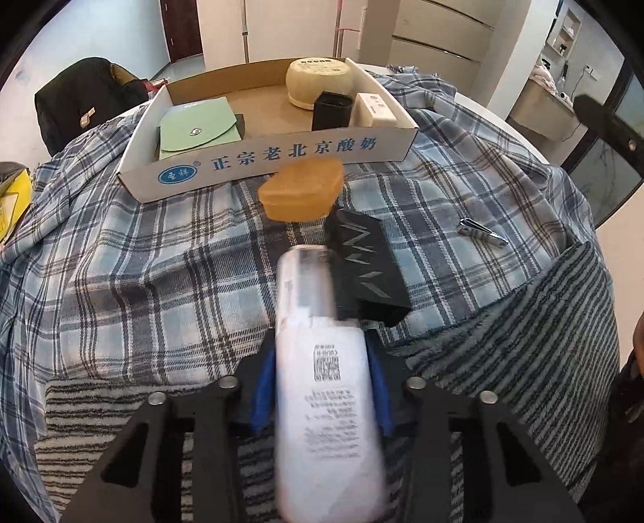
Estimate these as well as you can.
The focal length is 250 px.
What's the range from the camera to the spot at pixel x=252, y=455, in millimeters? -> approximately 82 mm
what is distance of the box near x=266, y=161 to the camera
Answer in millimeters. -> approximately 168 mm
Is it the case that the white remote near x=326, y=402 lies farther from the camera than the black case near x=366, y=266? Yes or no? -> no
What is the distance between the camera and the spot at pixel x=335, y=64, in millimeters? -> approximately 202 mm
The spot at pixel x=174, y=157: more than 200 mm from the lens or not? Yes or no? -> no
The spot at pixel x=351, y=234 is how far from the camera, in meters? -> approximately 0.126 m
